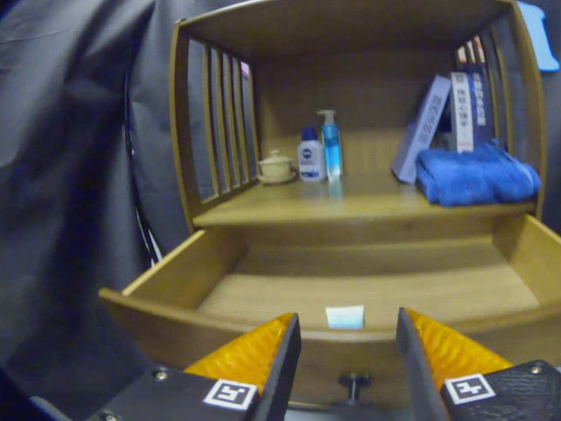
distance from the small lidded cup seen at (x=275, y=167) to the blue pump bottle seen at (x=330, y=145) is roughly 14 cm
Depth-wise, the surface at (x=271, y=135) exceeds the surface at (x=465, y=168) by 41 cm.
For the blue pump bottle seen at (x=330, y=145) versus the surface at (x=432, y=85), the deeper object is the blue pump bottle seen at (x=330, y=145).
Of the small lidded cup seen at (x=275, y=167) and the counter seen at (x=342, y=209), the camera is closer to the counter.
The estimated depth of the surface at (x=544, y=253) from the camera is 23 cm.
